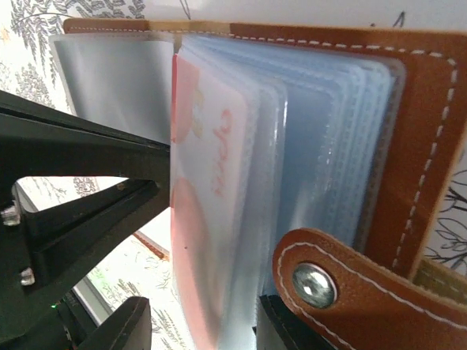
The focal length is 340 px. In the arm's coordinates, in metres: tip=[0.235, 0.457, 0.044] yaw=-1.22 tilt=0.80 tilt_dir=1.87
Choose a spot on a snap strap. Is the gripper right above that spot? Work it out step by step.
Snap strap: at (370, 292)
Going straight down, the gripper lands at: (213, 309)
Gap right in the picture ~ 0.039 m
Gap up in the picture ~ 0.029 m
Picture right, in the arm's axes = (cos(yaw), sin(yaw)) = (cos(-1.22), sin(-1.22)) = (0.344, -0.939)
Picture up, in the arm's axes = (-sin(yaw), cos(yaw)) = (0.939, 0.344)
Move = gap right * picture right + gap up * picture up = 0.039 * (0.344, -0.939) + 0.029 * (0.939, 0.344) = (0.041, -0.027) m
New position = tip + move = (0.235, 0.457) + (0.041, -0.027) = (0.276, 0.430) m
Length of the move = sqrt(0.041**2 + (-0.027)**2) = 0.049 m
Lined up (within 0.02 m)? 0.049 >= 0.02, so no
